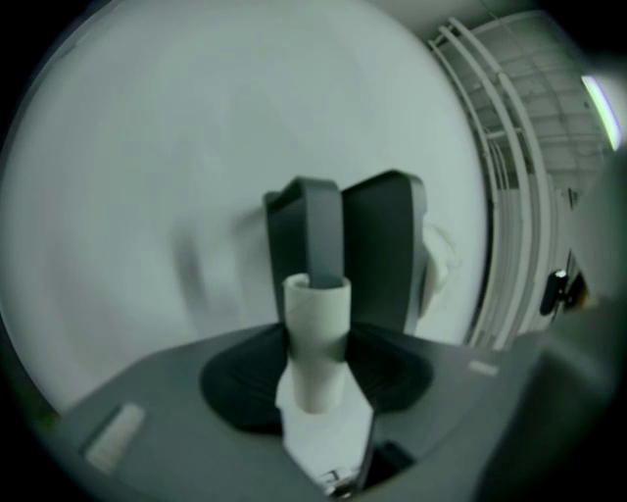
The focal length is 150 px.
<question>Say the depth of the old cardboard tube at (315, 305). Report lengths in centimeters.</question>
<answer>About 7.3 cm</answer>
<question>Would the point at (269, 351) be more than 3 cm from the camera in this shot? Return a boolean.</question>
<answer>True</answer>
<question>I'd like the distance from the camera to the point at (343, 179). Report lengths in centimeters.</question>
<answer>About 17.6 cm</answer>
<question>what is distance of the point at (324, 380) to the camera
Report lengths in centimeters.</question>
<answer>About 8.0 cm</answer>
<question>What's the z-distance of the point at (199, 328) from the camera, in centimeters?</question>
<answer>About 13.8 cm</answer>
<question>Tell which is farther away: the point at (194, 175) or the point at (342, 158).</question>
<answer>The point at (342, 158)</answer>
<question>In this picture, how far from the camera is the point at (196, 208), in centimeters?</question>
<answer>About 12.2 cm</answer>
